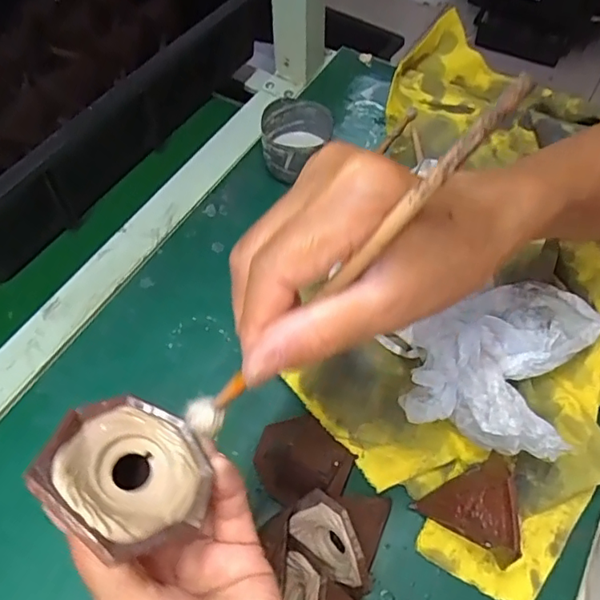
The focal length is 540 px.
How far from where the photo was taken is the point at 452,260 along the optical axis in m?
0.19

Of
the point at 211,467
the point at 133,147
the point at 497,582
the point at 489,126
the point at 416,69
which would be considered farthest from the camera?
the point at 416,69

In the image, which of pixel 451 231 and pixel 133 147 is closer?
pixel 451 231

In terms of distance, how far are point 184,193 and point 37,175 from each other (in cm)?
12.5

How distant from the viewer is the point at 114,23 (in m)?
0.64

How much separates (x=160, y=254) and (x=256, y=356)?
12.83 inches

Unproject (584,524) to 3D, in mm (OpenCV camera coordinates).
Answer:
(190, 150, 358)

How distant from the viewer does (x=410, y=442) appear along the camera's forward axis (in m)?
0.38

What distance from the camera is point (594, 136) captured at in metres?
0.29

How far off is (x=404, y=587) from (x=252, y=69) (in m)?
0.63

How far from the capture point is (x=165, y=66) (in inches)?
20.76

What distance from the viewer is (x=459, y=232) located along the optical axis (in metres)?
0.20

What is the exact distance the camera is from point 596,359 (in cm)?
38.3

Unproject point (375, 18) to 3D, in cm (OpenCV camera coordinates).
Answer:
(34.6, -129.6, 248.5)

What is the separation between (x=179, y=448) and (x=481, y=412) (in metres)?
0.20

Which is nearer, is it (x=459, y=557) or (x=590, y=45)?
(x=459, y=557)

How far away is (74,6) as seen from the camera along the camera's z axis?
64.5cm

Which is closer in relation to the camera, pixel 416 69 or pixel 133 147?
pixel 133 147

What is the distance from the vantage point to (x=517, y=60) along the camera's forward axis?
6.509 feet

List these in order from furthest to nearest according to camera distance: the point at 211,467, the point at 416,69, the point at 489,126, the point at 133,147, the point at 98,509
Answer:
the point at 416,69, the point at 133,147, the point at 211,467, the point at 98,509, the point at 489,126

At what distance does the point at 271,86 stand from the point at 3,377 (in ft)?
1.33

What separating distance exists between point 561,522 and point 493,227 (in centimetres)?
24.4

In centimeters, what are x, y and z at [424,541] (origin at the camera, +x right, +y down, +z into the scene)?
(8.2, 15.9, 35.3)
